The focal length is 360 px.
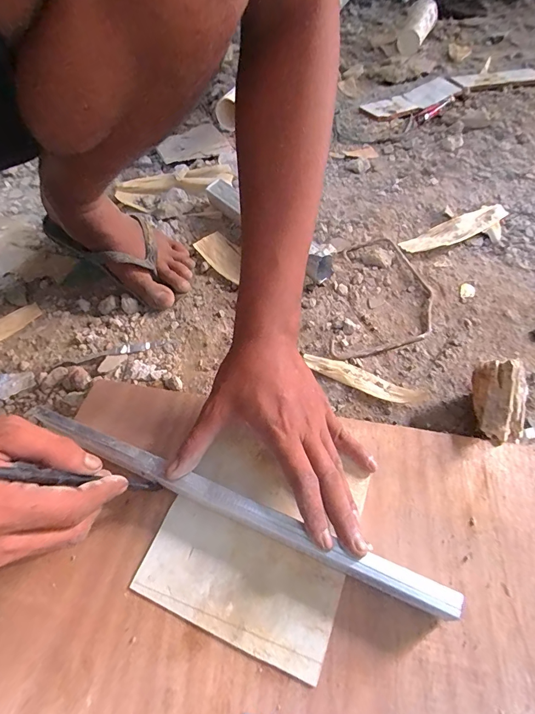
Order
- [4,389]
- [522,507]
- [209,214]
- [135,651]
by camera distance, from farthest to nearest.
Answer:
[209,214]
[4,389]
[522,507]
[135,651]

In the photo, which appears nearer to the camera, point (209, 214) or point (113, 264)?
point (113, 264)

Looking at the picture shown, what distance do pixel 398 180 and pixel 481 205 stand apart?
128mm

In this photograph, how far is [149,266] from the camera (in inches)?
18.38

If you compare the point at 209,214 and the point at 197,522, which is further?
the point at 209,214

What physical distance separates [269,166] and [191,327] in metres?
0.22

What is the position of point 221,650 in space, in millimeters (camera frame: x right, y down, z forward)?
(-32, 202, 251)

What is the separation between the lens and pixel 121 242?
0.46 metres

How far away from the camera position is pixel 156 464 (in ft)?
0.97

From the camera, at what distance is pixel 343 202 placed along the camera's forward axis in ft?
1.85

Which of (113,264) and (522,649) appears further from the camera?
(113,264)

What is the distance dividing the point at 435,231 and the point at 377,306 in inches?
6.30

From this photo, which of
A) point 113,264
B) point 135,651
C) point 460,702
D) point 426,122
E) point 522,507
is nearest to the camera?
point 460,702

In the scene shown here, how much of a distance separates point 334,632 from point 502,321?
368mm

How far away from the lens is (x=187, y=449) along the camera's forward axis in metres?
0.28

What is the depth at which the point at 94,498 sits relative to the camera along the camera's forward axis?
0.745ft

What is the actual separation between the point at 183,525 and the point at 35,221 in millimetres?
580

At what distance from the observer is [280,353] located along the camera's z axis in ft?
1.00

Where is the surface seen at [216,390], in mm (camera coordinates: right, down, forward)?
(-42, 28, 299)

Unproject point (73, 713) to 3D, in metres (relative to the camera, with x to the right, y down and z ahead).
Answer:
(-0.126, 0.232, 0.238)

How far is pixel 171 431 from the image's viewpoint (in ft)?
1.14

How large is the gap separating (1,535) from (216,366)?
10.17 inches

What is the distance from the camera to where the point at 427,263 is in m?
0.48
